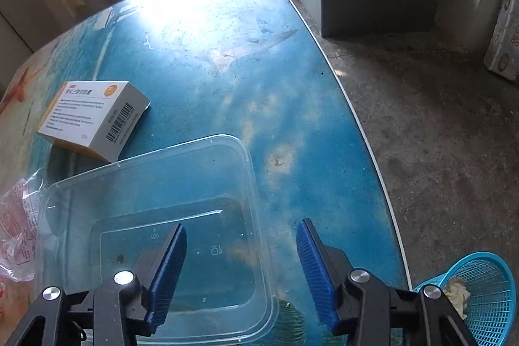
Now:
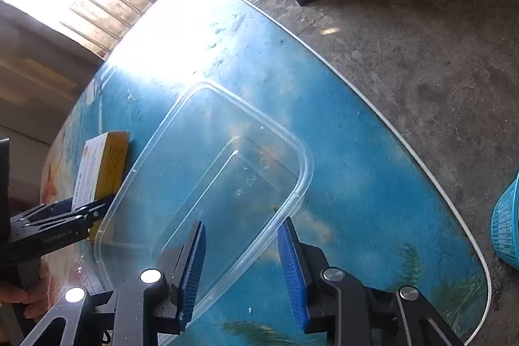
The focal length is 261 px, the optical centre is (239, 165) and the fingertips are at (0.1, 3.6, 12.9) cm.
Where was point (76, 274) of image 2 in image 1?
[17, 199]
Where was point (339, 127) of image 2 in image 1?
[344, 172]
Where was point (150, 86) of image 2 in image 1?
[173, 44]
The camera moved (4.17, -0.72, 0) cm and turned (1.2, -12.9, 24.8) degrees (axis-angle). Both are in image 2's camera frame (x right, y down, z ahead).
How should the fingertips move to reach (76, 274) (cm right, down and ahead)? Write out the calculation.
Match in image 1: (17, 199)
Lens distortion: too large to triangulate
Depth by eye ≈ 23.7 cm
Right of the camera ≈ -18.8 cm
Down from the camera ≈ 12.6 cm
Offset = (right, down, depth) - fingertips = (-18.8, 12.6, 23.7) - (0.1, 3.6, 12.9) = (-18.9, 9.0, 10.8) cm
Between the fingers? no
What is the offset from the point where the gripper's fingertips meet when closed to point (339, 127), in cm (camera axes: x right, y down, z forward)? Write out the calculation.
Match in image 1: (344, 172)
Lens distortion: small
Without the rotation = (344, 172) rotated by (-1.2, 12.9, -24.8) degrees = (412, 115)
Parallax in x = 412 - 339 = 73 px
Pixels from centre = 412 - 239 = 173 px
Depth = (focal length · move right - pixels from centre · move ahead) / parallax = (261 · 4.17 - 173 · 0) / 73 = (1088.37 - 0) / 73 = 1088.37 / 73 = 14.9 cm
Right of the camera ≈ 6.1 cm
Down from the camera ≈ -2.3 cm
Offset = (right, down, depth) - fingertips = (6.1, -2.3, 14.9) - (0.1, 3.6, 12.9) = (6.0, -5.9, 2.0) cm
Between the fingers? no
